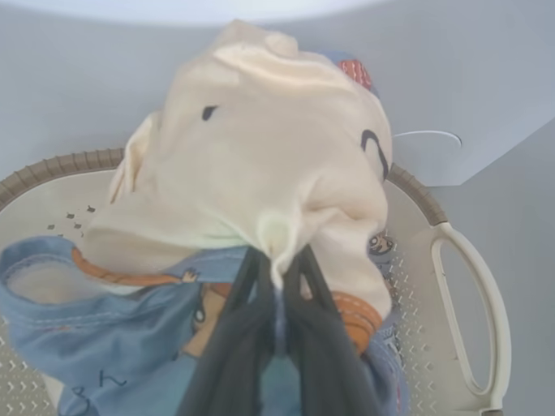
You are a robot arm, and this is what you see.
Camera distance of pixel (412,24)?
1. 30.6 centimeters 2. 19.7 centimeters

2

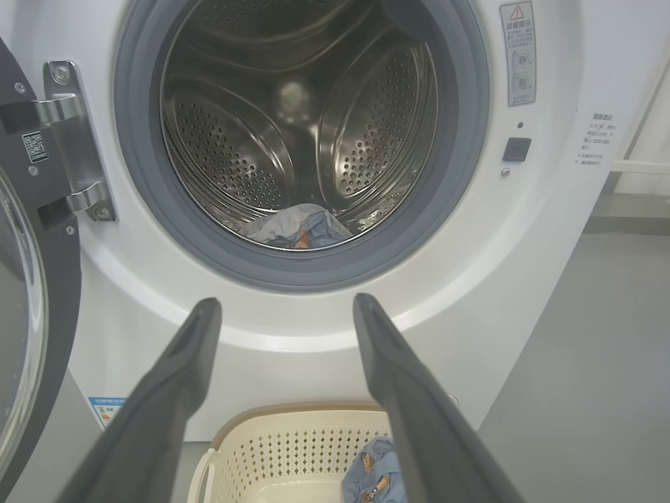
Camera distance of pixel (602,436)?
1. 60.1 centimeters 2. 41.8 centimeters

1

